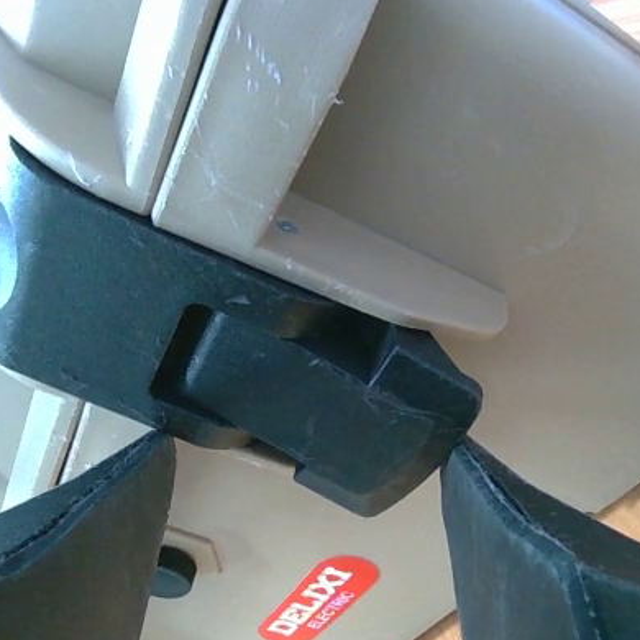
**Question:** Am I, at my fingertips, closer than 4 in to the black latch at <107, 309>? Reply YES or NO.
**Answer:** YES

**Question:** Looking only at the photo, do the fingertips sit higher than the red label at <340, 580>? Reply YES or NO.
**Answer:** YES

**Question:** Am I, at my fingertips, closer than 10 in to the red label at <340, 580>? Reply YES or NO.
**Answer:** YES

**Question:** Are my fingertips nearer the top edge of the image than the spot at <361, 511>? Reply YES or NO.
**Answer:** YES

